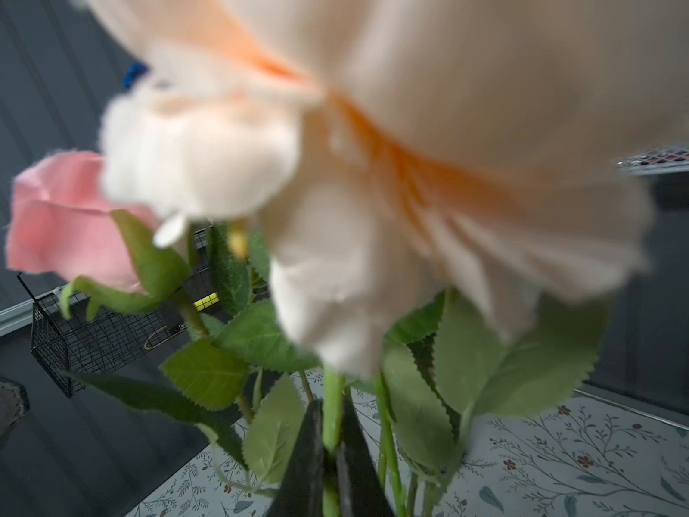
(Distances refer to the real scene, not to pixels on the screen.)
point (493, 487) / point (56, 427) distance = 704 millimeters
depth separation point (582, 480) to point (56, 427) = 99 millimeters
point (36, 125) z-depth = 434 millimeters
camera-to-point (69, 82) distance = 453 millimeters
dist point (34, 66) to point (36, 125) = 85 millimeters
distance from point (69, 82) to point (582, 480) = 931 millimeters
